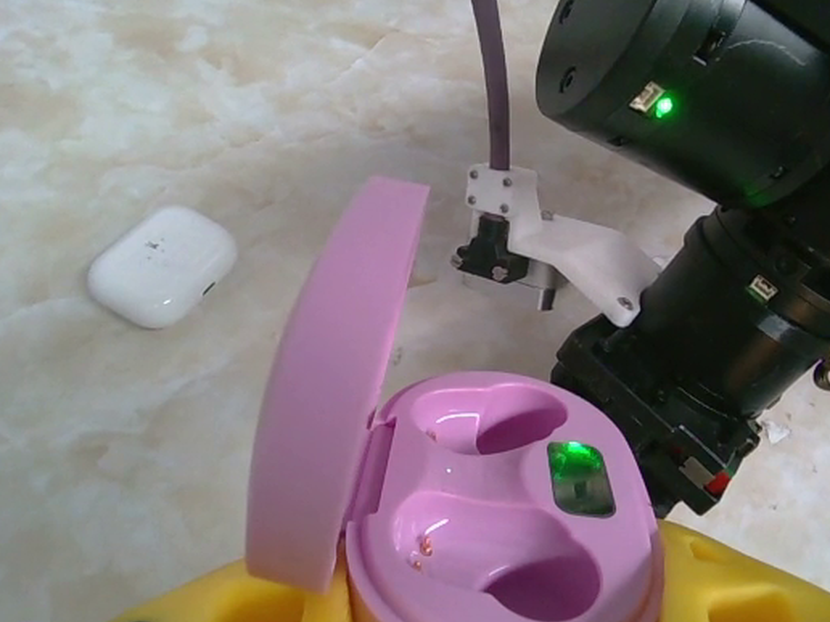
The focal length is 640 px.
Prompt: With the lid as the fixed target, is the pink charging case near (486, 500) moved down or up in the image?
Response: up

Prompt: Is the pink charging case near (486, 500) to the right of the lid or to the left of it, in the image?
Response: right

